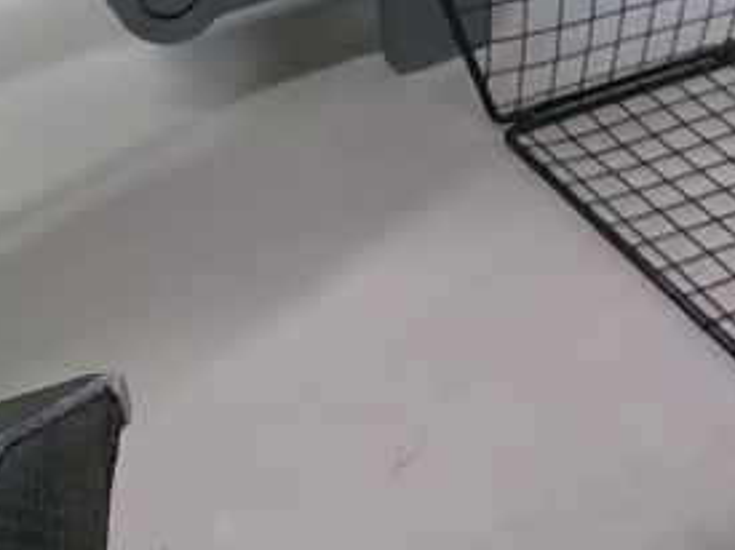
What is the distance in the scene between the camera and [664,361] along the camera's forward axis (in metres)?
0.270

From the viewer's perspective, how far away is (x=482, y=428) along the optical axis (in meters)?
0.258

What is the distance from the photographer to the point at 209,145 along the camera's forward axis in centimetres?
37.8

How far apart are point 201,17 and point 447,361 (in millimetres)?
151

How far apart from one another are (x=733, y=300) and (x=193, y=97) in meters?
0.217

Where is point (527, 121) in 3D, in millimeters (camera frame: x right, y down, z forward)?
(55, -52, 365)

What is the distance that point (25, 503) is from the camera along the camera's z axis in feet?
0.248

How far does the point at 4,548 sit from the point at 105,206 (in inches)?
11.44

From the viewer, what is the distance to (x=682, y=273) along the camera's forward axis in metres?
0.296

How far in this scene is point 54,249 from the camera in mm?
334

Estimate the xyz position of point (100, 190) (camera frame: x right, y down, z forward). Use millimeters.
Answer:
(-90, -28, 360)

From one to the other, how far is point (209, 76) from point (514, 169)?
136 millimetres

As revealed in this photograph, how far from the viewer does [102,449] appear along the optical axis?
9.6 cm

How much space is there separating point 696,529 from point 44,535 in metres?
0.181

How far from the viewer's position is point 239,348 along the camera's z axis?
0.954ft

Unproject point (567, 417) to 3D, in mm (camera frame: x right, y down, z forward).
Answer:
(50, 36, 258)

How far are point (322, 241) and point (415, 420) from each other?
8.4 centimetres

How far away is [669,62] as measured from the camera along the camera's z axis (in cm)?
37.9
